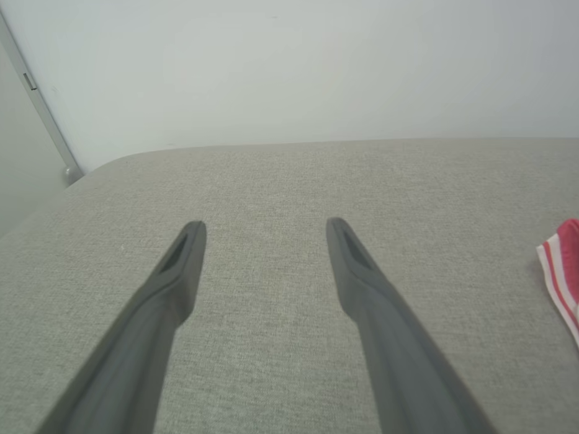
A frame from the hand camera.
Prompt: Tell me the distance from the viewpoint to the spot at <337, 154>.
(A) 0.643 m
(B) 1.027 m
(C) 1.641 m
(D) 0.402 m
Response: D

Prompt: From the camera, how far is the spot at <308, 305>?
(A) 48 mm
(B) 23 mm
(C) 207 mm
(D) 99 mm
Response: C

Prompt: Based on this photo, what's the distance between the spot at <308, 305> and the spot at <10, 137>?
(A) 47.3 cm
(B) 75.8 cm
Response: B

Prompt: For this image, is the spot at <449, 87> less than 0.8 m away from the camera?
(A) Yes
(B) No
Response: A

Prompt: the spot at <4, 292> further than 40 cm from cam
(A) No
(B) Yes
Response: A

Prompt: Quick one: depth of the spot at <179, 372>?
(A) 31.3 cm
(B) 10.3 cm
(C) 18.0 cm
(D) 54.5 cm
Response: C

